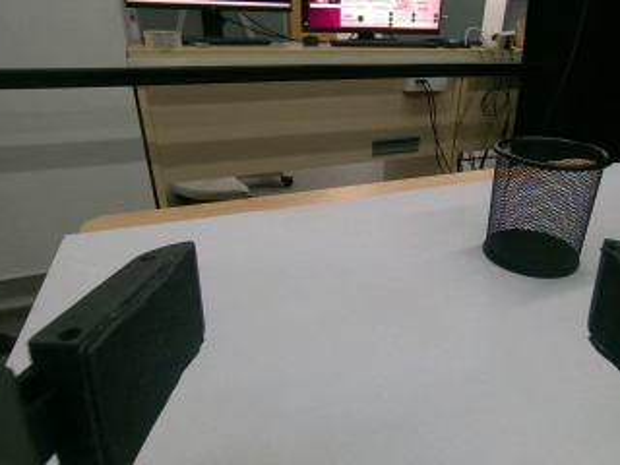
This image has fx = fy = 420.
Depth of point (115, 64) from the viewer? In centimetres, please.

roughly 124.4 centimetres

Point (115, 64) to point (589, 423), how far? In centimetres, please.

roughly 137.9 centimetres

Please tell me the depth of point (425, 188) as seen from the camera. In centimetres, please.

roughly 53.1 centimetres

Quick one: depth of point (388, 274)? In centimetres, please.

roughly 34.6 centimetres

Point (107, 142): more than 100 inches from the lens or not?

no

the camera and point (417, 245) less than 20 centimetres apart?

no

